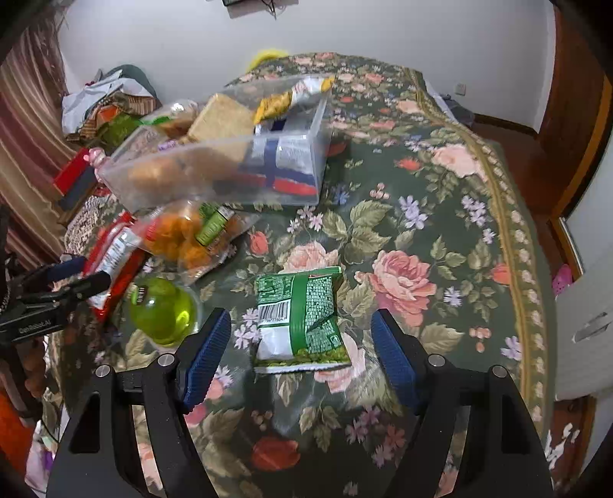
How wide does the hand have to open to take the green snack packet in cm?

About 5 centimetres

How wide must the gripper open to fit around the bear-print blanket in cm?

Can't see any bear-print blanket

How far back from the lens is the red snack packet in cm?

About 18 centimetres

